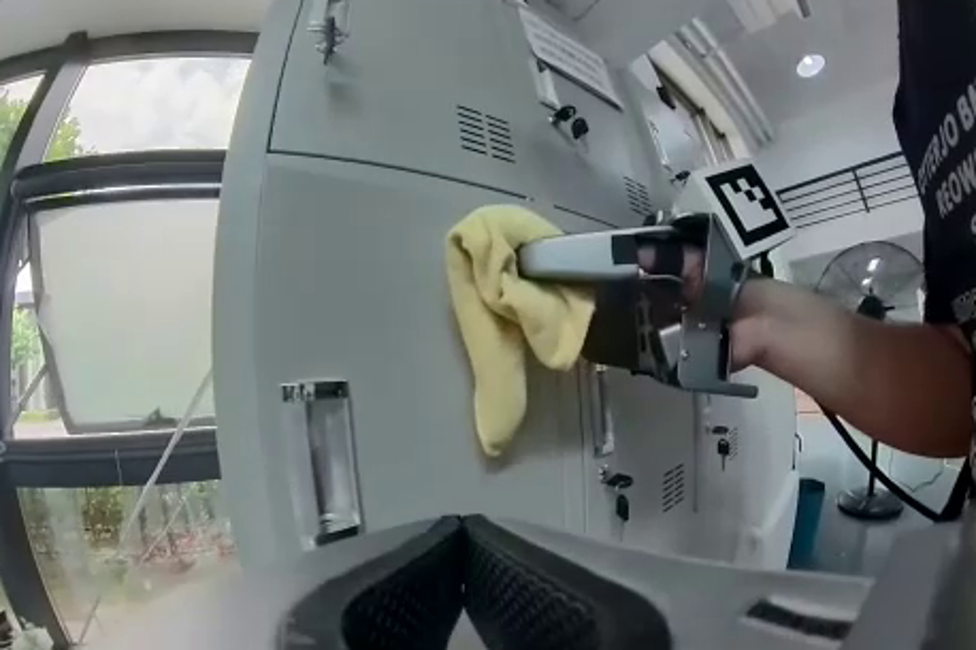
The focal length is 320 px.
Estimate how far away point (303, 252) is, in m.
0.212
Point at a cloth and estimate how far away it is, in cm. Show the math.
Pixel: (506, 314)
Edges: (462, 337), (590, 313)
Apparent size = sqrt((590 - 462)^2 + (337 - 313)^2) = 130 px
Physical size: about 9.2 cm
Distance = focal length * physical size / apparent size = 320 * 9.2 / 130 = 22.6 cm
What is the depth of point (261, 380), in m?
0.189
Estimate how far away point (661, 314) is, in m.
0.216
